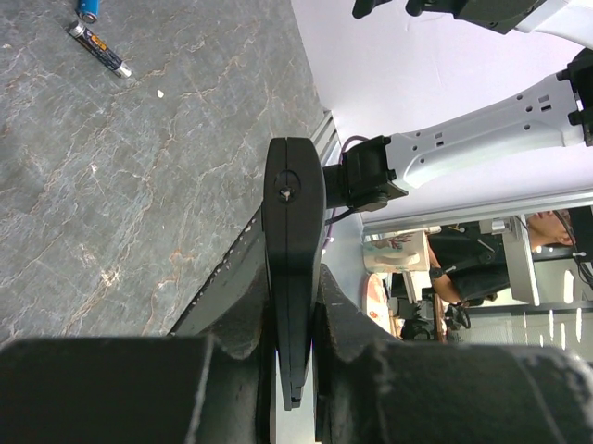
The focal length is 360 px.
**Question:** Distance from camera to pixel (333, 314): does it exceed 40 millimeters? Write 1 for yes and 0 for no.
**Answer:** 1

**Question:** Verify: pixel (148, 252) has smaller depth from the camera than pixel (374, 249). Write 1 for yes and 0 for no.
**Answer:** 1

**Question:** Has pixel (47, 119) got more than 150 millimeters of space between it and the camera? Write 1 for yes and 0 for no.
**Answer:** 1

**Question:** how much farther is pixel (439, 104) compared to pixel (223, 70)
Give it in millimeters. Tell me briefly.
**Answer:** Roughly 335 millimeters farther from the camera.

